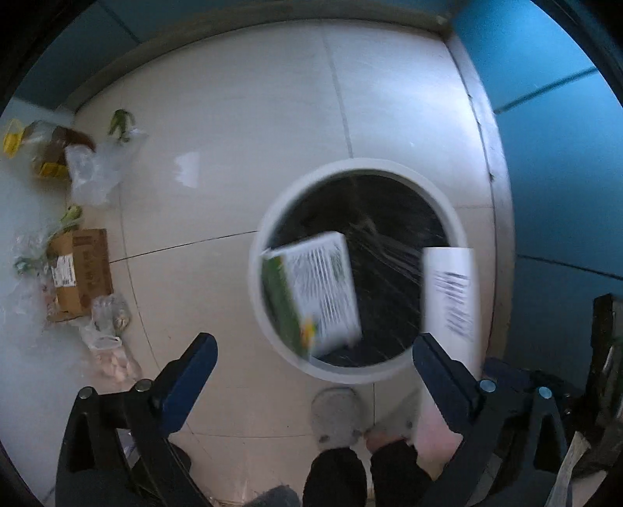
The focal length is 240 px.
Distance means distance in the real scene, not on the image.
> How far from point 255,291 is point 384,152?
Roughly 41.3 cm.
> How far from point 374,390 is point 202,155?
Roughly 71.3 cm.
> How far from point 144,249 is point 120,252?
Roughly 9.3 cm.
> Is it the case that point 384,152 is closer to the camera than point 374,390? Answer yes or no.
Yes.
> Which object has the greater depth, point 433,199 or point 120,252?
Point 120,252.
> Determine whether point 255,291 or point 144,249 is closer to the camera.
Point 255,291.
